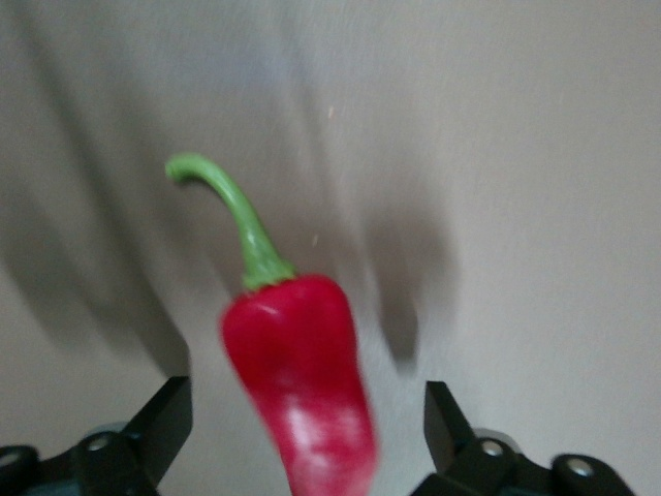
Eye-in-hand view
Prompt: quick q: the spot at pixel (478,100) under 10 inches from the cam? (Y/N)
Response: Y

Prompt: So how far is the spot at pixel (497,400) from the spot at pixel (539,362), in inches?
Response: About 0.9 inches.

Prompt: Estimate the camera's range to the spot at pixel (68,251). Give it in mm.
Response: I'd say 136 millimeters.

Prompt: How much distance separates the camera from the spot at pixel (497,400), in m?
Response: The depth is 0.170 meters.

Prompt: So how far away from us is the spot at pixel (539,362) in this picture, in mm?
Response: The depth is 166 millimeters.

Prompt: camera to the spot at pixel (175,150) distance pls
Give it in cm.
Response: The depth is 12.9 centimeters.

